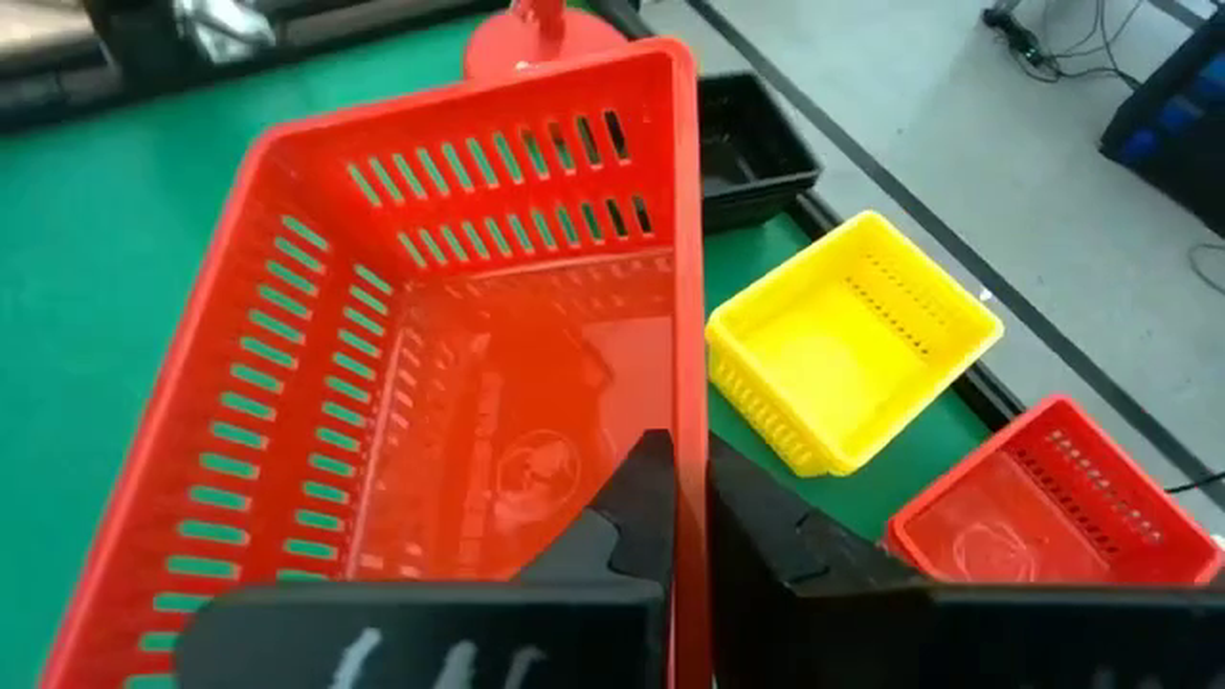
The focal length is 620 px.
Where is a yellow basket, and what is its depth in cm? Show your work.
Position in the image: (848, 335)
Endpoints: (751, 422), (927, 258)
Span in the image = sqrt((927 - 751)^2 + (422 - 258)^2) = 241 px
Actual span ≈ 15.4 cm
Distance from the camera = focal length * actual span / span in the image = 620 * 15.4 / 241 = 39.6 cm
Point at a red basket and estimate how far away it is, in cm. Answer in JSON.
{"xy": [1047, 510], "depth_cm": 38.4}
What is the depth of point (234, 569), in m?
0.129
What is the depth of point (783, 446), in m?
0.366
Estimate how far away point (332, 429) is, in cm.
15.3
